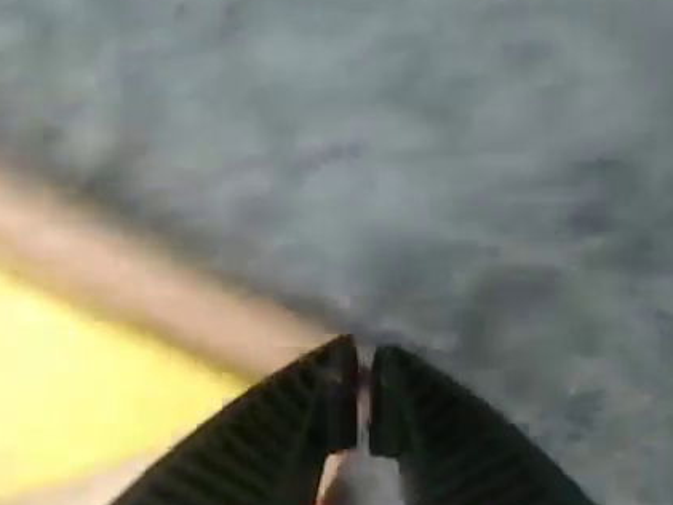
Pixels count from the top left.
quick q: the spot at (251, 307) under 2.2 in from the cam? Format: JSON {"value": false}
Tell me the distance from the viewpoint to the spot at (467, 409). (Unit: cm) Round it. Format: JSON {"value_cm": 11}
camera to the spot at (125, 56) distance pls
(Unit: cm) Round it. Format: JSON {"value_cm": 12}
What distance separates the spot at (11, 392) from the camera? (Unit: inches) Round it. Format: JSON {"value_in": 5}
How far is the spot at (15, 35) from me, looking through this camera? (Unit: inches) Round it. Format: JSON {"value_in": 5}
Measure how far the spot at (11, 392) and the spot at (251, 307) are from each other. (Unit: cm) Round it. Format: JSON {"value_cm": 4}
